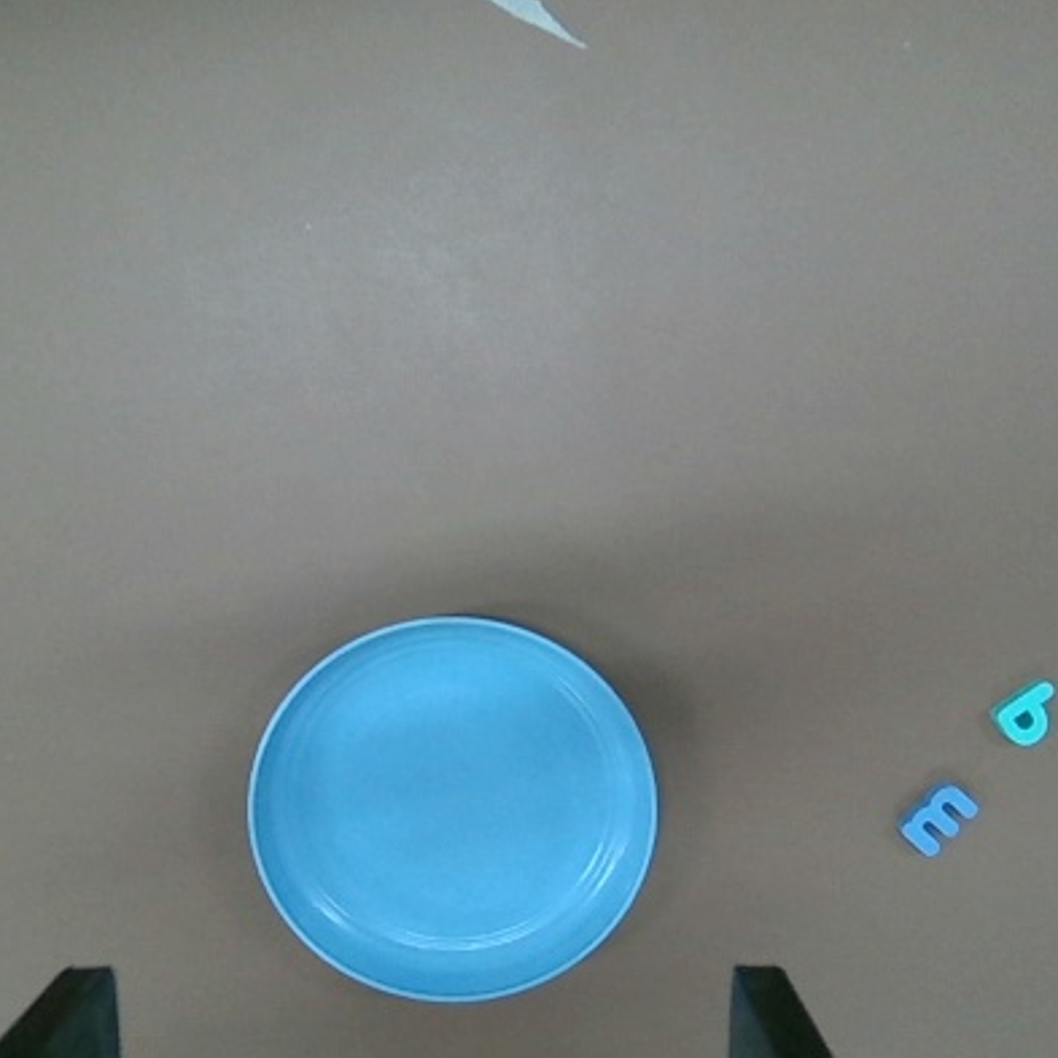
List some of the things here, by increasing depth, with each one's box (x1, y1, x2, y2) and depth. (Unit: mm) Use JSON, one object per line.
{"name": "blue plate", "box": [250, 616, 657, 1001], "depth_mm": 524}
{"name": "cyan letter", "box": [993, 681, 1055, 748], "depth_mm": 525}
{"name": "blue letter m", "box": [902, 783, 980, 859], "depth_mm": 530}

